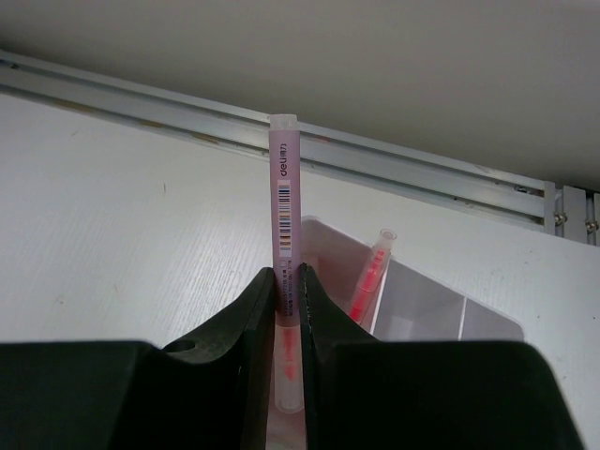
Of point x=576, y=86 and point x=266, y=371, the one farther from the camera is point x=576, y=86.
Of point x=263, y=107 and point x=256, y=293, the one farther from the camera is point x=263, y=107.
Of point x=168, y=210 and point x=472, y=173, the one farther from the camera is point x=472, y=173.
